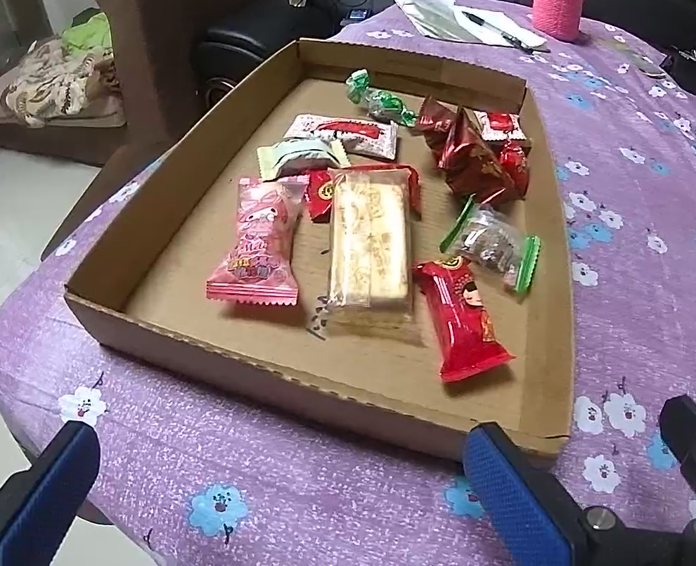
Of the long pale biscuit pack @ 368,245 and the spot at pixel 101,53, the one with the larger depth is the spot at pixel 101,53.
Of the green candy @ 375,97 and the pink packet @ 256,255, the one with the larger depth is the green candy.
Of the shallow cardboard tray @ 175,241 and the purple flowered tablecloth @ 323,529, the one with the larger depth is the shallow cardboard tray.
Of the spot at pixel 575,77 and the spot at pixel 345,275, the one with the larger depth is the spot at pixel 575,77.
Of the spot at pixel 583,505 and the spot at pixel 556,290, the one with the larger depth is the spot at pixel 556,290.
Of the red packet @ 463,318 and the spot at pixel 67,500, the one with the larger depth is the red packet @ 463,318.
Measured from the camera, the spot at pixel 238,105 is 27.0 cm away.
The 3D distance between the spot at pixel 238,105 and the long pale biscuit pack @ 368,245 comes to 14.9 cm.
